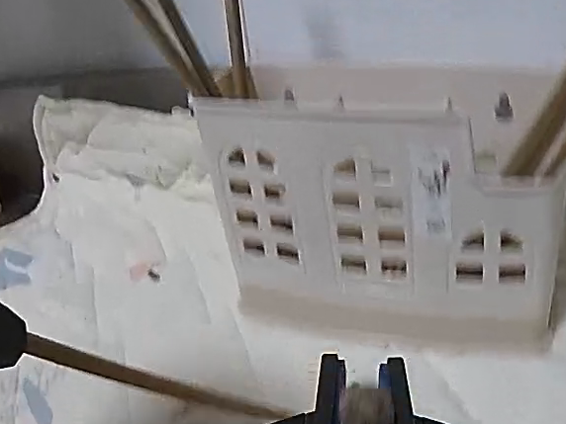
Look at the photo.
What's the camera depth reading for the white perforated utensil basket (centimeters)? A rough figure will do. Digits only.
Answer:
30
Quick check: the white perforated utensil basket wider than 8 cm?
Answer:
yep
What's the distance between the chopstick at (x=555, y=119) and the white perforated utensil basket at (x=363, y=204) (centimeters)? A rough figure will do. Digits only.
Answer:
10
